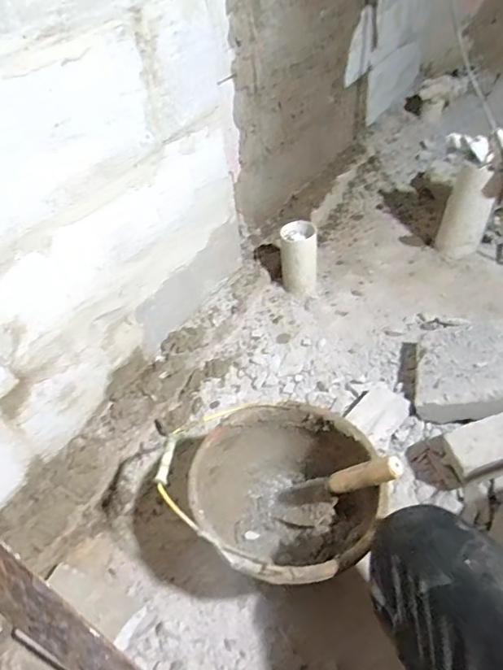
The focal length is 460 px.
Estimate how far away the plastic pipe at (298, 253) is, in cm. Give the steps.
Edges: (297, 220), (300, 295)
True size ~ 19.1 cm
Size in pixels = sqrt((300 - 297)**2 + (295 - 220)**2) = 75 px
Distance from the camera = focal length * true size / size in pixels = 460 * 19.1 / 75 = 117.1 cm
